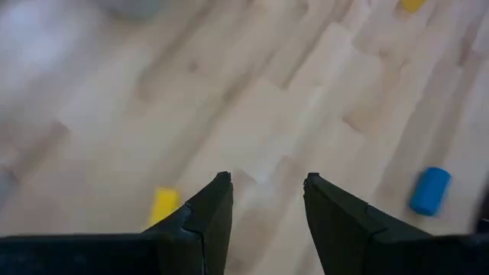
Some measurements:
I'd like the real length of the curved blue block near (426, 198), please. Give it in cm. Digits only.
6.7

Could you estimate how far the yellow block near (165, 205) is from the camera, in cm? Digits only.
28.3

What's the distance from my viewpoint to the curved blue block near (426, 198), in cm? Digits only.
31.4

